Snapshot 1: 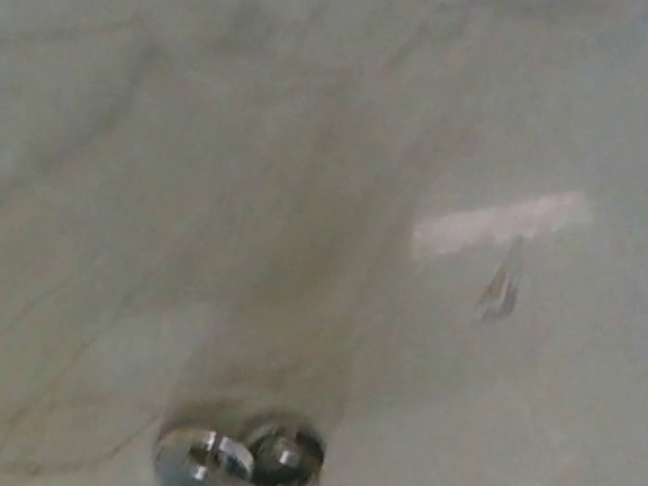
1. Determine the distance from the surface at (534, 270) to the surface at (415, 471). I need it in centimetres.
approximately 3.6 centimetres
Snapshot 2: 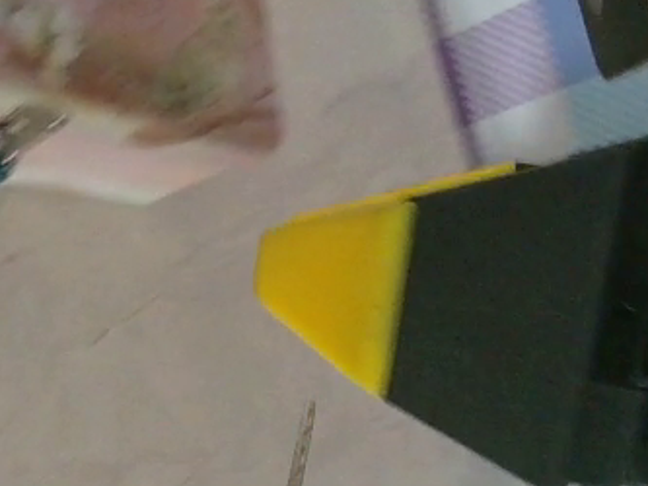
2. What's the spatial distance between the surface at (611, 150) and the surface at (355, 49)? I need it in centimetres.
approximately 49.0 centimetres
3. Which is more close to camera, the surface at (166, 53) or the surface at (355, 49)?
the surface at (166, 53)
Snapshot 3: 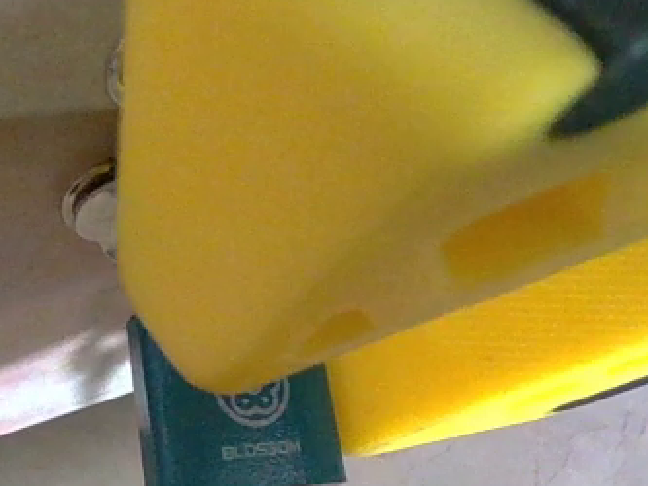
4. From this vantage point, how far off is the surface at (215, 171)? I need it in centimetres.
approximately 5.0 centimetres
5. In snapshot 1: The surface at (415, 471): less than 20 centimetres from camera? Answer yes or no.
yes
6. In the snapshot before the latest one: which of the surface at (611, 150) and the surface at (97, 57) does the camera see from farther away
the surface at (97, 57)
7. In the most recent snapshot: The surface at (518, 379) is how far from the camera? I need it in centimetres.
approximately 9.3 centimetres
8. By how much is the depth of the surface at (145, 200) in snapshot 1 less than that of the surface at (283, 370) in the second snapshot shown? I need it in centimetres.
35.2 centimetres
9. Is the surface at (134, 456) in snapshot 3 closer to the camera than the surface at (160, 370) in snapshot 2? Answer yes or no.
yes
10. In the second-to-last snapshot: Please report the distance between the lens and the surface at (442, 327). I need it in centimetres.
approximately 13.1 centimetres
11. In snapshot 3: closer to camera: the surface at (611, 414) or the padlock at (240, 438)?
the padlock at (240, 438)
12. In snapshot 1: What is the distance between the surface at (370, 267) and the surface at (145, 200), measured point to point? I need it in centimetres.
approximately 2.9 centimetres
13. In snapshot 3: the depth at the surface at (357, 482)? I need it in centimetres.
approximately 18.2 centimetres
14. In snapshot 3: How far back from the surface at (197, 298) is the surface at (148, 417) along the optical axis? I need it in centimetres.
approximately 2.8 centimetres
